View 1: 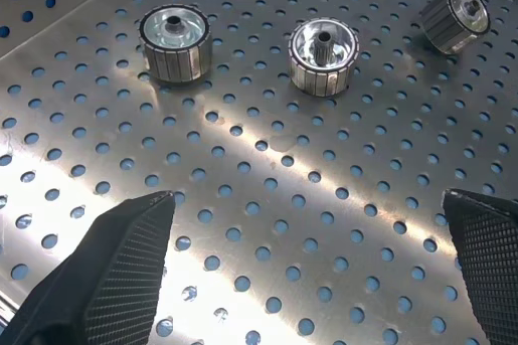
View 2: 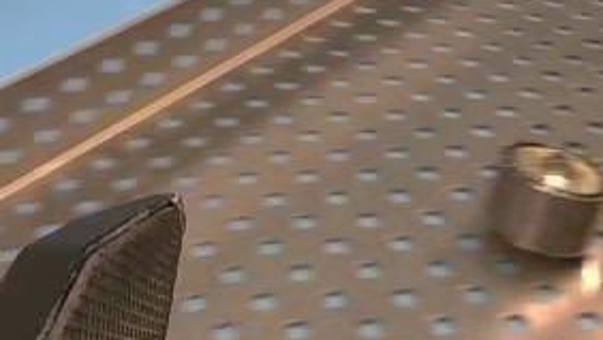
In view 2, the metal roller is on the right.
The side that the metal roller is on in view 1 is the left.
